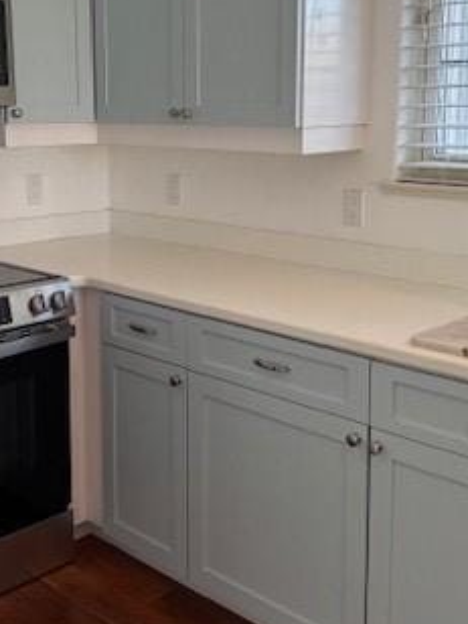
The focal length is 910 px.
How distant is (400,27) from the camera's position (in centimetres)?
253

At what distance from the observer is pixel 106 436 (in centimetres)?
283

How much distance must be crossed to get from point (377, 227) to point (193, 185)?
776mm

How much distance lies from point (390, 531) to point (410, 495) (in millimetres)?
113

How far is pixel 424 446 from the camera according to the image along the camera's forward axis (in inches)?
79.3

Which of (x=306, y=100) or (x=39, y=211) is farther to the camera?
(x=39, y=211)

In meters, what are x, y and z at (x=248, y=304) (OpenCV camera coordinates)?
(0.03, -0.02, 2.35)

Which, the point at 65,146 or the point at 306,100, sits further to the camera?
the point at 65,146

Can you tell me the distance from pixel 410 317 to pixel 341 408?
0.96 ft

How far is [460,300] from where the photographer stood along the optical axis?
2398mm

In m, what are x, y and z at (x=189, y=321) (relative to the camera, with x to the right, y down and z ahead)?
(-0.12, 0.02, 2.45)

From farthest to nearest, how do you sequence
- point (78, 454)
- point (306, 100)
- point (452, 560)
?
1. point (78, 454)
2. point (306, 100)
3. point (452, 560)

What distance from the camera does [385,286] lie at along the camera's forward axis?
8.41 feet

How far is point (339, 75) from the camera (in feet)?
8.21

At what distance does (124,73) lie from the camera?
2866 millimetres

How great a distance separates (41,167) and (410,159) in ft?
4.52

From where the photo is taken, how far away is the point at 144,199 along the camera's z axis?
338cm

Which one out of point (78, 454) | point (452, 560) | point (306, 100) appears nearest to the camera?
point (452, 560)

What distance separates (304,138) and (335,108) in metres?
0.13

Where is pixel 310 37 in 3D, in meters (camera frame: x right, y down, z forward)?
(0.21, -0.73, 2.38)

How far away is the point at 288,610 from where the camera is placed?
94.5 inches

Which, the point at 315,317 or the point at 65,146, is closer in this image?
the point at 315,317

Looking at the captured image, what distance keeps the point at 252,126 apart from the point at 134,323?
0.65 m
